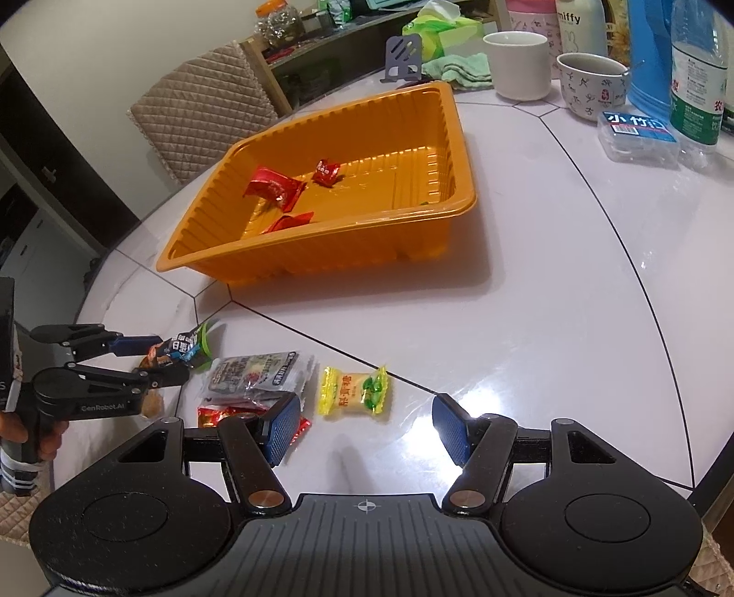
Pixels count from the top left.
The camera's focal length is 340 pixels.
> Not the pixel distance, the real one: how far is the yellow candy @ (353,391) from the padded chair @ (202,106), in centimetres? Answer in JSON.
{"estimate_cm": 113.9}
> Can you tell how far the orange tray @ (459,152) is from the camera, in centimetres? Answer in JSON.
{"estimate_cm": 21.2}
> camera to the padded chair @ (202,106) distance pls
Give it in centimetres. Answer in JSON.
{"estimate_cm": 88.2}
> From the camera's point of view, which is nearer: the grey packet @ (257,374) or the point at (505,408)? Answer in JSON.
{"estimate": "point at (505,408)"}
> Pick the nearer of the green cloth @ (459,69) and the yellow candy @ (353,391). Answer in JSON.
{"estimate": "yellow candy"}
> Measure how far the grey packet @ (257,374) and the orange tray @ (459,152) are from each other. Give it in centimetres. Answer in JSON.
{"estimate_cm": 20.6}
